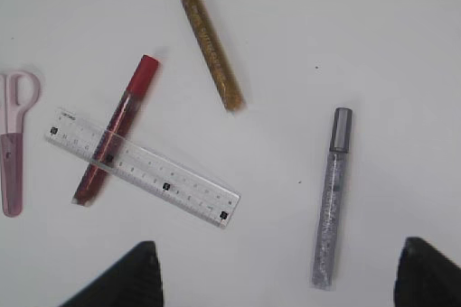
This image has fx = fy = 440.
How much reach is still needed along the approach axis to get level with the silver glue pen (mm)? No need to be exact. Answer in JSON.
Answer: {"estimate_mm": 172}
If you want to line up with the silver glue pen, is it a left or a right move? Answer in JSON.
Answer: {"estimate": "right"}
